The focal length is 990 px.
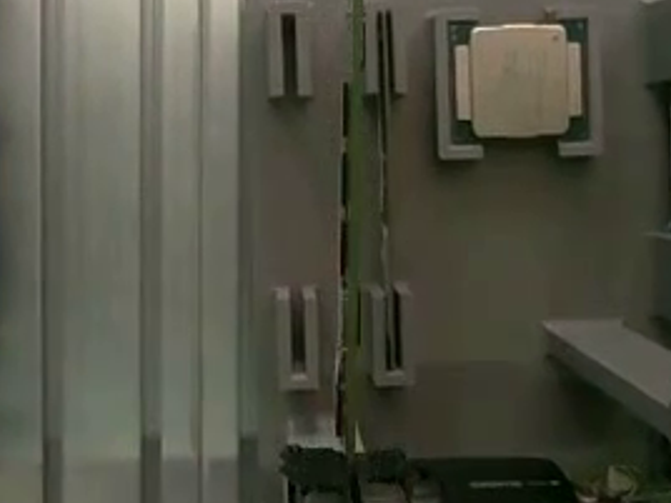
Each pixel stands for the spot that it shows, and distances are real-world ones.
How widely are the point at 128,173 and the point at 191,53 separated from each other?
5.4cm

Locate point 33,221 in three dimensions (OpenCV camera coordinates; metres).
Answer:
(-0.120, -0.012, 0.390)

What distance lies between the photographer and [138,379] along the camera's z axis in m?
0.40

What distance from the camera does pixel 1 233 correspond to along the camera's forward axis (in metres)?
0.39

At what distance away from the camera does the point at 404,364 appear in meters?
0.38

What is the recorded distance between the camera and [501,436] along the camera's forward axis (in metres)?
0.41

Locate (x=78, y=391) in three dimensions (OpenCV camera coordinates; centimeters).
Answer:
(-10.3, 5.6, 39.8)

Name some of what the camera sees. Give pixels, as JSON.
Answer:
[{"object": "ram", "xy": [359, 186]}]

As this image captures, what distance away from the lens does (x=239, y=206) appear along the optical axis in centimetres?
39.7

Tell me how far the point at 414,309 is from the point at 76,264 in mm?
136

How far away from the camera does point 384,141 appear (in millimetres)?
390

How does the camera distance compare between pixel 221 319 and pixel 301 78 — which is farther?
pixel 221 319

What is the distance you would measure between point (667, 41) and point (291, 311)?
7.06 inches

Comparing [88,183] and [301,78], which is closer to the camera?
[301,78]

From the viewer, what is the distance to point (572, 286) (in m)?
0.40

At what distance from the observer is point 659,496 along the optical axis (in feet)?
1.22

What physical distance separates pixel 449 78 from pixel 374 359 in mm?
112
